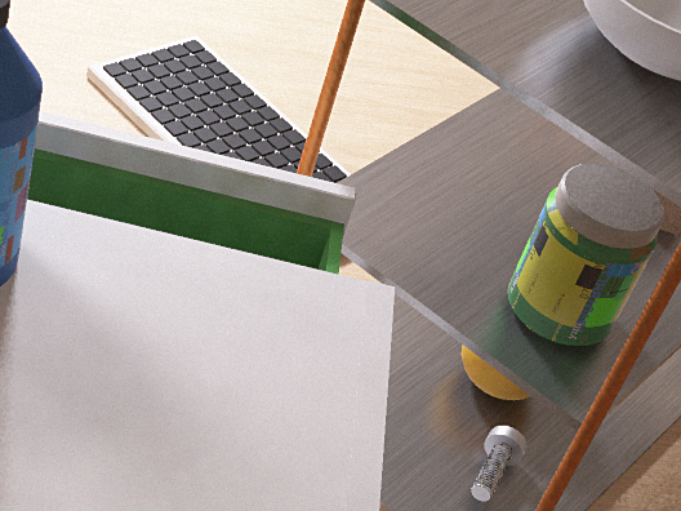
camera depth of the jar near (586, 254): 0.925 m
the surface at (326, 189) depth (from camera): 0.921 m
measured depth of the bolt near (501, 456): 1.114 m
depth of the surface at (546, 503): 0.970 m
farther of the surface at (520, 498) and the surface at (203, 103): The surface at (203, 103)
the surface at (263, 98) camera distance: 1.402 m
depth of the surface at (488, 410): 1.179 m
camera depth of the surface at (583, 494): 1.138 m
